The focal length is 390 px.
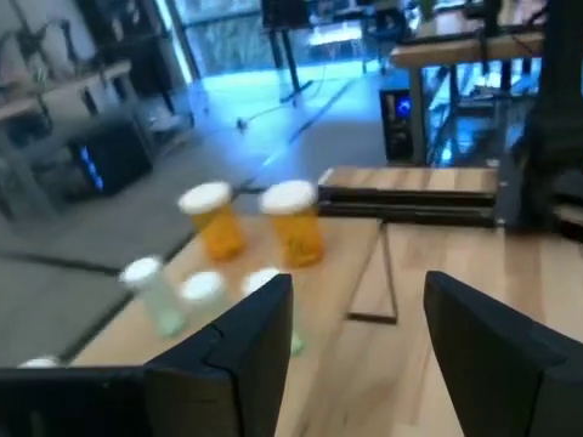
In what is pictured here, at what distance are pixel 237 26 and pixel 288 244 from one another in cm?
458.6

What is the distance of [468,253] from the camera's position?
1.735 feet

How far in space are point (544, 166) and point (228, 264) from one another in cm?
41.9

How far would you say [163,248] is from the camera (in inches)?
89.93

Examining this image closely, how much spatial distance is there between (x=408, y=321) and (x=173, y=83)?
4.230 m

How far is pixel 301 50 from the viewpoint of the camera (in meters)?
4.110

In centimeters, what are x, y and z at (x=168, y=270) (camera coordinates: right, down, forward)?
(-11.9, 5.1, 39.4)

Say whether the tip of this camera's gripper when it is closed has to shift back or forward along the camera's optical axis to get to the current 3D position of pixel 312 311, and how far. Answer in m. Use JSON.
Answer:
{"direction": "forward", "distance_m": 0.192}

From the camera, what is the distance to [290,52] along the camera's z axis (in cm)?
416.7

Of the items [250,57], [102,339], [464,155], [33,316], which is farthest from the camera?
[250,57]

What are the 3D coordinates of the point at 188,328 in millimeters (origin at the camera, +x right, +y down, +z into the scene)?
(-81, 88, 318)

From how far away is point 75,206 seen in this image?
3078mm

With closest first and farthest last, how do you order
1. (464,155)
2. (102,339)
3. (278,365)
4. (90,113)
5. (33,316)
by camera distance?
1. (278,365)
2. (102,339)
3. (33,316)
4. (464,155)
5. (90,113)

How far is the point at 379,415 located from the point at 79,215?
303.2 centimetres

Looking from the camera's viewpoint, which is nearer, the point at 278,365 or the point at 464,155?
the point at 278,365

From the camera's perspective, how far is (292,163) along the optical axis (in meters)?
2.893

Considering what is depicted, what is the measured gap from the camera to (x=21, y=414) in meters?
0.039

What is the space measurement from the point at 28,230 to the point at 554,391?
11.196 ft

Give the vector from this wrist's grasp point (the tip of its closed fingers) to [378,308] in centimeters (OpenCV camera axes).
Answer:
(9.0, 9.3, 37.5)

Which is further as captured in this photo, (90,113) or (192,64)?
(192,64)

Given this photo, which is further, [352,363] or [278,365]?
[352,363]

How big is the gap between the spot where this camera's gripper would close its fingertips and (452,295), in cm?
2.9

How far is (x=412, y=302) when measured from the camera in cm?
47.7

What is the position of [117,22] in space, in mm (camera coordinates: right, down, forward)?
(-1575, -1783, 3697)

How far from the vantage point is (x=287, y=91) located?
4428 millimetres

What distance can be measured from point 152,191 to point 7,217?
113.2 centimetres

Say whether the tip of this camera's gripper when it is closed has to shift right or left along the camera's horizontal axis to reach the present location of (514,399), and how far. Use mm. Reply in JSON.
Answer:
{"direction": "right", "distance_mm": 18}
